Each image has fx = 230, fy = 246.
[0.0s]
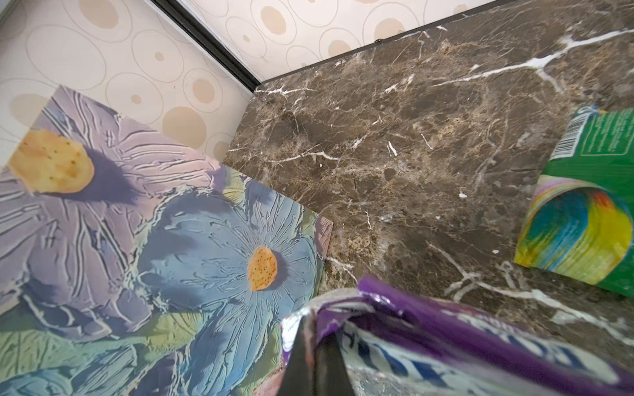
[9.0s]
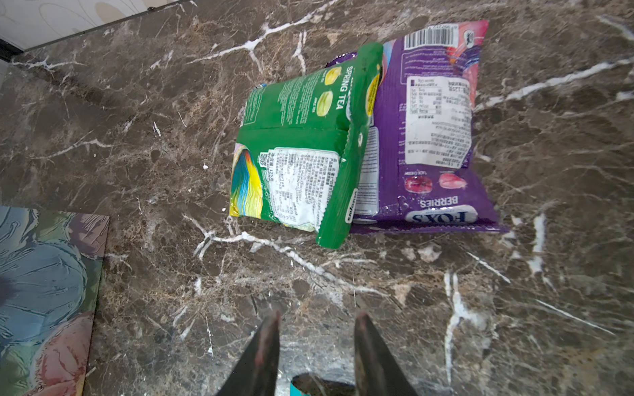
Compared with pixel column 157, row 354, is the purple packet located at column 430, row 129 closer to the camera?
yes
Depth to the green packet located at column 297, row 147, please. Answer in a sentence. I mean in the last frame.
The image puts the green packet located at column 297, row 147 at a depth of 6.6 in.
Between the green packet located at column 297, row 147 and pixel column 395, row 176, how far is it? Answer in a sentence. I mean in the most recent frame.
The distance from pixel column 395, row 176 to the green packet located at column 297, row 147 is 2.9 in.
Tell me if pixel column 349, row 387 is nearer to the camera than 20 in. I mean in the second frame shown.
yes
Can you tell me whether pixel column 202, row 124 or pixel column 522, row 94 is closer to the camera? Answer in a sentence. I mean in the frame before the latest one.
Of pixel column 202, row 124 and pixel column 522, row 94, the camera is closer to pixel column 522, row 94.
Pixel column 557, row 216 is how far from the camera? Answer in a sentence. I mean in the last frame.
Along the camera's viewing axis, pixel column 557, row 216 is 6.3 in out.
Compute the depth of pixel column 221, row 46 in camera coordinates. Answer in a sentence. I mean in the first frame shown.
The estimated depth of pixel column 221, row 46 from the camera is 23.8 in.
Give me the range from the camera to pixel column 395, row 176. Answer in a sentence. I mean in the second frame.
Looking through the camera, pixel column 395, row 176 is about 6.3 in away.
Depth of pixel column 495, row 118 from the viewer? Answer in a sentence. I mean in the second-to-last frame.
The range from the camera to pixel column 495, row 118 is 9.4 in.
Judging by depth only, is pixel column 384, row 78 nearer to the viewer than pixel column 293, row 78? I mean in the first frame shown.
yes
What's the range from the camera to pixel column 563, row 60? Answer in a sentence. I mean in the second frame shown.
The distance between the camera and pixel column 563, row 60 comes out to 6.9 in.
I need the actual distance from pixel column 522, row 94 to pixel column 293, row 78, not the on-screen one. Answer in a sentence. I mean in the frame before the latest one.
In the real scene, pixel column 522, row 94 and pixel column 293, row 78 are separated by 17.3 in, point to point.
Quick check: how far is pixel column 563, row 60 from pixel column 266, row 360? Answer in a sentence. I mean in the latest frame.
Between pixel column 563, row 60 and pixel column 266, row 360, the distance is 10.9 in.
